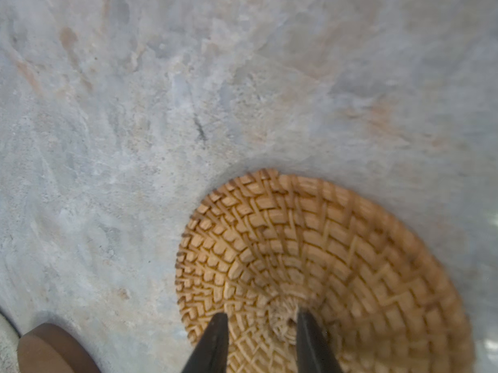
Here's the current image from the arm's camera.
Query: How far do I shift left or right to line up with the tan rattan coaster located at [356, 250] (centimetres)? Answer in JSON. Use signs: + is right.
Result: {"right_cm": 2.9}
